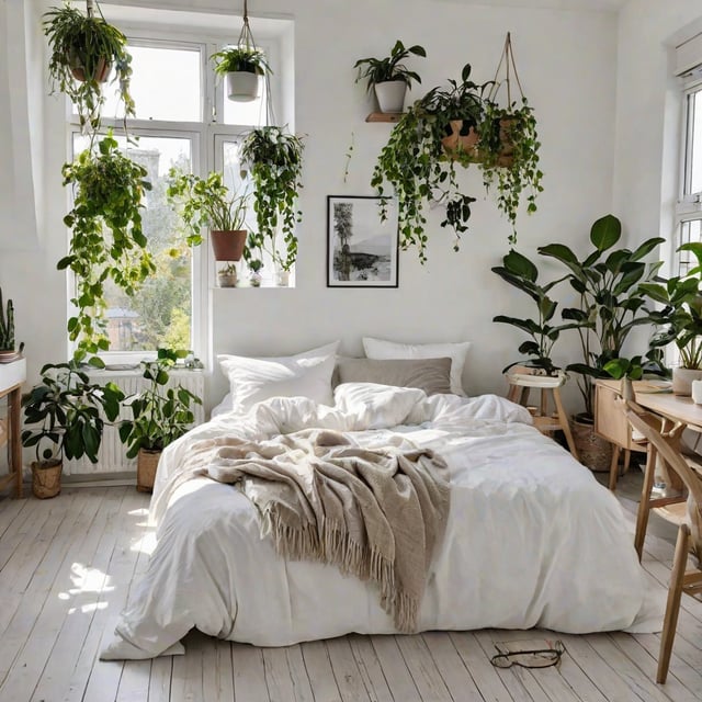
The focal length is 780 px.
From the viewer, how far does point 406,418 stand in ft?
13.5

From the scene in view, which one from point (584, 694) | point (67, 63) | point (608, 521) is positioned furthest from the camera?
point (67, 63)

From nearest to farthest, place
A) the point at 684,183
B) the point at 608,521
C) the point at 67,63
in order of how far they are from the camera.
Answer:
the point at 608,521
the point at 67,63
the point at 684,183

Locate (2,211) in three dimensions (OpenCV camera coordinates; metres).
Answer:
(-1.99, -0.80, 4.43)

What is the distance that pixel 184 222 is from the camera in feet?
16.3

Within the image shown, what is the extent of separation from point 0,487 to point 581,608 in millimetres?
3155

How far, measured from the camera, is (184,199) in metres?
4.95

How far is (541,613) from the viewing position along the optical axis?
2945 millimetres

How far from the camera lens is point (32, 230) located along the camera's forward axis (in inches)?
177

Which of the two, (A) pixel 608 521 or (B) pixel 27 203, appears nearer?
(A) pixel 608 521

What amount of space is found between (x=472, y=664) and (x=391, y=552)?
472mm

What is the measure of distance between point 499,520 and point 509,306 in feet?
8.14

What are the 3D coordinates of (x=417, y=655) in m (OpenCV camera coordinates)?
(0.24, 1.09, 2.77)

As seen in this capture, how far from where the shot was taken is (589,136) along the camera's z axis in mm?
5195

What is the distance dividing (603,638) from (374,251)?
9.30ft

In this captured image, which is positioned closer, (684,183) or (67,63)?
(67,63)

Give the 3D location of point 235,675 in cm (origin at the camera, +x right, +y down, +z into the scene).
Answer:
(-39, 110, 262)

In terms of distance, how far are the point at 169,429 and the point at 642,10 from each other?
391cm

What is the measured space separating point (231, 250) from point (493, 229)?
1712 millimetres

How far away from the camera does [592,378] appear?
501cm

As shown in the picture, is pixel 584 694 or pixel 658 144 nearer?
pixel 584 694

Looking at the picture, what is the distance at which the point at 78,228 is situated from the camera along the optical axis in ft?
13.5

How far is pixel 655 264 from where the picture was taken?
466 cm
